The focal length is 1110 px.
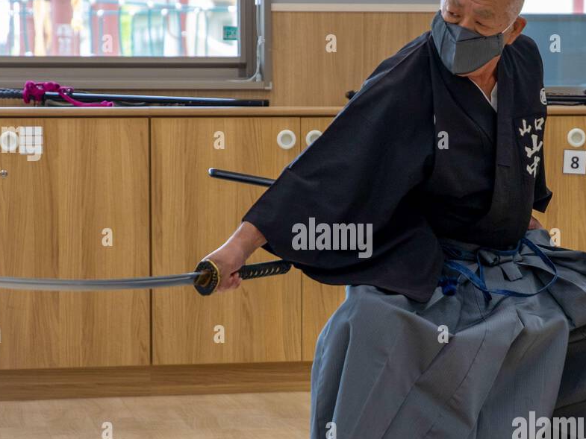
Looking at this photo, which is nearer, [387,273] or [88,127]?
[387,273]

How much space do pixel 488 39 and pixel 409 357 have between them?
675 millimetres

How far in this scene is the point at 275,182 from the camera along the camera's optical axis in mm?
2204

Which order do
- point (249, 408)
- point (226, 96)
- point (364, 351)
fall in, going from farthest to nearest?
point (226, 96), point (249, 408), point (364, 351)

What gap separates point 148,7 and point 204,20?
0.22 metres

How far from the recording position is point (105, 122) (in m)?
3.70

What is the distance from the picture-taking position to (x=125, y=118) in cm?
371

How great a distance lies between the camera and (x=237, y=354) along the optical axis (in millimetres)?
3741

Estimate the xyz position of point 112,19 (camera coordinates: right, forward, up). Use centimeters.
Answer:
(-69, 429, 76)

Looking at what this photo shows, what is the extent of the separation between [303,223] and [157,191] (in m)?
1.63

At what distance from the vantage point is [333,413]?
207cm

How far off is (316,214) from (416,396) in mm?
404

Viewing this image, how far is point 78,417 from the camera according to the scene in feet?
11.1

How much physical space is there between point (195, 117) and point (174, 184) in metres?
0.24

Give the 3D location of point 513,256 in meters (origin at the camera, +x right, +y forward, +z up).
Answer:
(0.48, 2.39, -0.08)

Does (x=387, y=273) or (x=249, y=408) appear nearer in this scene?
(x=387, y=273)

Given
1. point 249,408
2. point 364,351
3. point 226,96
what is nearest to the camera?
point 364,351

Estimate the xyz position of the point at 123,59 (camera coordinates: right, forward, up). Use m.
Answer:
(-0.64, 4.26, 0.60)

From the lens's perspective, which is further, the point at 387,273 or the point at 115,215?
the point at 115,215

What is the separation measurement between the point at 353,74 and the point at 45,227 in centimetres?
135

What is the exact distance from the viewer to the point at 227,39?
436cm

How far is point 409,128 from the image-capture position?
2.27m

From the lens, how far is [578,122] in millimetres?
3857
